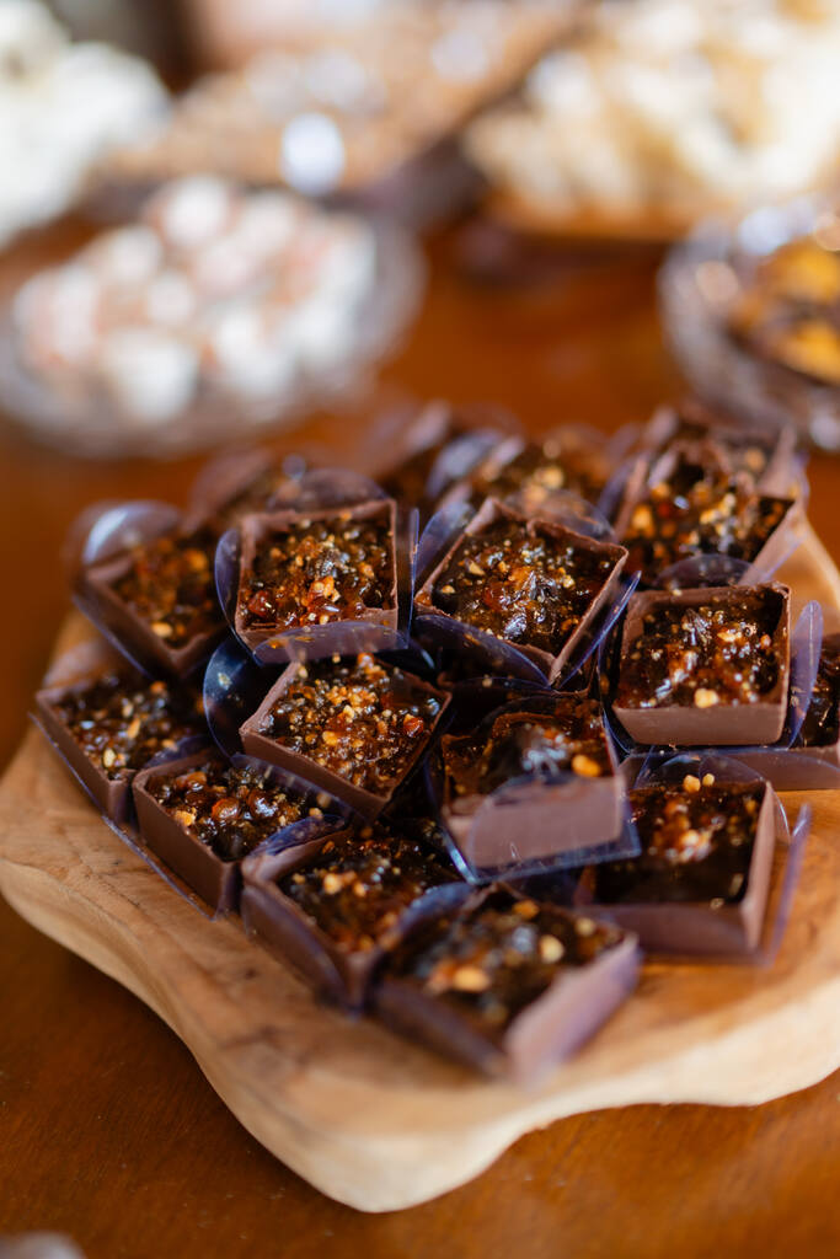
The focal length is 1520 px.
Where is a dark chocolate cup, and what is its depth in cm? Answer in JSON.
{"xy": [528, 1027], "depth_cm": 23.9}
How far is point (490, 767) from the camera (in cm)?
27.2
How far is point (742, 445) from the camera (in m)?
0.343
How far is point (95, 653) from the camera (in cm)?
34.8
